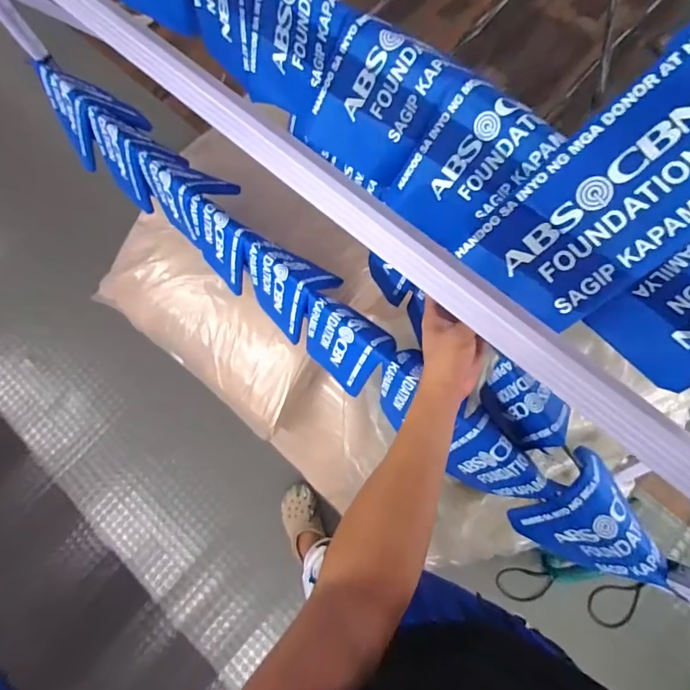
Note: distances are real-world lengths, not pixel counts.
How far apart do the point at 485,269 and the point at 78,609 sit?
157.1 centimetres

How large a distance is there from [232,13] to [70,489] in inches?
58.21

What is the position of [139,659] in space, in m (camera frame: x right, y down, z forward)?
(-0.606, 0.929, 1.233)

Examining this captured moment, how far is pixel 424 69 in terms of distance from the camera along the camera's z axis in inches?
19.00

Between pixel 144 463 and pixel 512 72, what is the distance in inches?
80.84

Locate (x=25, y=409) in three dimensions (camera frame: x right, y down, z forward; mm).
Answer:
(-1128, 227, 1473)

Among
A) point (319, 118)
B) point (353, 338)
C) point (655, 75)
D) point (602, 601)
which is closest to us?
point (655, 75)

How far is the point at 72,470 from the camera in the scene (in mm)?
1424

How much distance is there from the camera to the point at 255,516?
4.489 ft

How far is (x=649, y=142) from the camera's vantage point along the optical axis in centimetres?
37.1

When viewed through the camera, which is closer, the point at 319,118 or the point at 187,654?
the point at 319,118

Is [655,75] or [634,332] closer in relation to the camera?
[655,75]

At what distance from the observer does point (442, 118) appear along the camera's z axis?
1.601ft

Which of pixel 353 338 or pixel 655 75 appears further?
pixel 353 338

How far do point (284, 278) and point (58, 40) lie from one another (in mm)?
694

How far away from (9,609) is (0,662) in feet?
0.469

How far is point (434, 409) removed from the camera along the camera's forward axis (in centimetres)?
44.7

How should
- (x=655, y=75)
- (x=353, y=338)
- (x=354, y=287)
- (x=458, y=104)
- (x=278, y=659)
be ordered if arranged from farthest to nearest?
(x=354, y=287), (x=353, y=338), (x=458, y=104), (x=655, y=75), (x=278, y=659)

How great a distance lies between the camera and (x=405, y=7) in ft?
5.190

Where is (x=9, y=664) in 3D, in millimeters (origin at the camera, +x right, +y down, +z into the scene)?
(-1034, 988, 1289)

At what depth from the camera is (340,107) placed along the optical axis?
0.554m

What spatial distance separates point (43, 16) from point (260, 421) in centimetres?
92.7

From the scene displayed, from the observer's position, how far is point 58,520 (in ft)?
4.705
